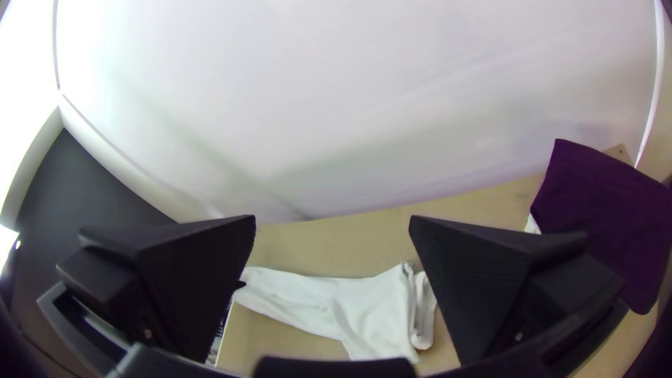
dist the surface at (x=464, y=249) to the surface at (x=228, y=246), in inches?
3.1 inches
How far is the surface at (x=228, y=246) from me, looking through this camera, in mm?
76 millimetres
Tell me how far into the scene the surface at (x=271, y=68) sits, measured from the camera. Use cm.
43.9 centimetres
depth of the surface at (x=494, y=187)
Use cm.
43.1 centimetres
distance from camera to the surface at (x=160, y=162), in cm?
80.8 centimetres
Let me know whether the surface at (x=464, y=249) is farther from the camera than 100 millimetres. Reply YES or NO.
NO
